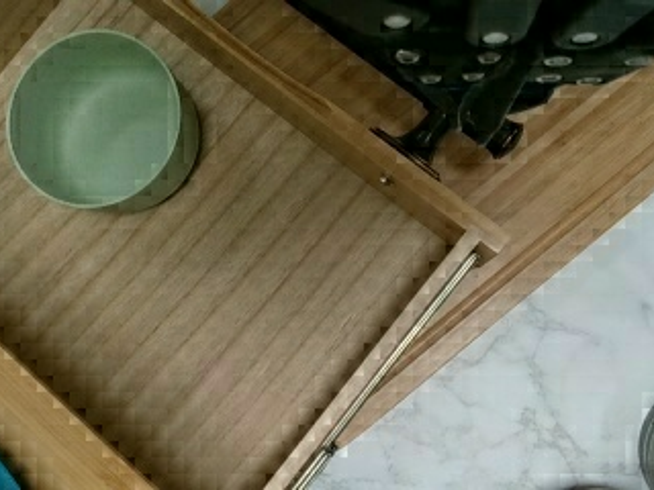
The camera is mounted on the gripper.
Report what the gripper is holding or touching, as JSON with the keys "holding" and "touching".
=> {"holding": "unclear", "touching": "possibly the dark fitting on the outside of the wooden drawer"}
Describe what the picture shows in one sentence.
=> A round green bowl sits in an open wooden drawer with a metal runner along its side, with black robotic hardware near the drawer's edge and a marble-patterned surface below.
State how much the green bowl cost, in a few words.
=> Can't tell from the photo.
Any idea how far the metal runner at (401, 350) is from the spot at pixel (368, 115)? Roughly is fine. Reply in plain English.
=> In the real scene, the metal runner at (401, 350) and the spot at pixel (368, 115) are separated by 172 millimeters, point to point.
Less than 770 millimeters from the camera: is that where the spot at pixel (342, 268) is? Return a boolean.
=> True
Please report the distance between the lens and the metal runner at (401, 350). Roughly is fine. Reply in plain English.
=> The metal runner at (401, 350) sits 370 millimeters from the camera.
